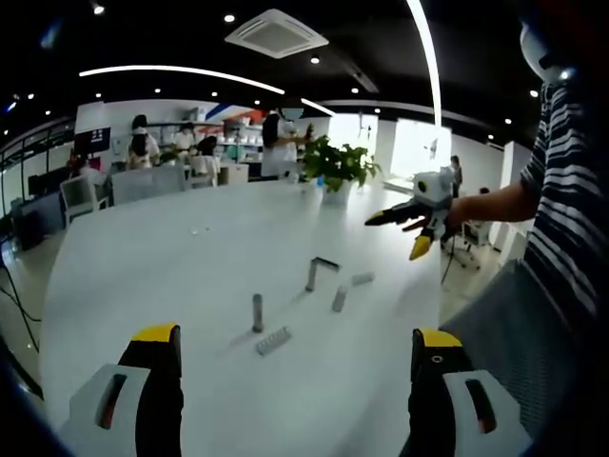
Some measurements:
Q1. What's the camera depth reading for point (404, 107)?
A. 19 ft
B. 12 ft
A1. B. 12 ft

Q2. closest to cam between the plant at (338, 165) and point (233, 342)?
A. point (233, 342)
B. the plant at (338, 165)
A2. A. point (233, 342)

Q3. What's the distance from my viewpoint to point (208, 161)?
A. 16 ft
B. 30 ft
C. 4 ft
D. 8 ft
A3. D. 8 ft

Q4. Tell me the distance between the camera and point (173, 160).
A. 9 ft
B. 13 ft
C. 6 ft
D. 20 ft
A4. A. 9 ft

Q5. how far away is the plant at (338, 165) from point (404, 107)
A. 15 ft
B. 8 ft
A5. A. 15 ft

Q6. Where along the depth axis is point (245, 157), counting from the camera?
A. 32 ft
B. 15 ft
A6. B. 15 ft

Q7. How do point (286, 208) and point (261, 270) compare, which is closer to the camera?
A. point (261, 270)
B. point (286, 208)
A7. A. point (261, 270)

